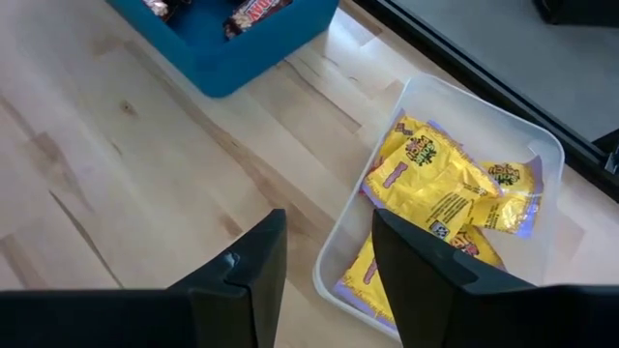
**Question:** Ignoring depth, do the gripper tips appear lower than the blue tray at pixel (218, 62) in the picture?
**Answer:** yes

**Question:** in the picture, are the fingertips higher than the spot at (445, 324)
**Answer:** yes

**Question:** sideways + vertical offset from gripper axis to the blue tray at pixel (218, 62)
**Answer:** left: 0.081 m, up: 0.049 m

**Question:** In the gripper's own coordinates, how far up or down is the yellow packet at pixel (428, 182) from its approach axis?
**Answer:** down: 0.037 m

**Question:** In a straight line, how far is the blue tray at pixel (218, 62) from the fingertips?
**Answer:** 0.188 m

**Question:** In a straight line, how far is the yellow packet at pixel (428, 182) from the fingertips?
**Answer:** 0.158 m

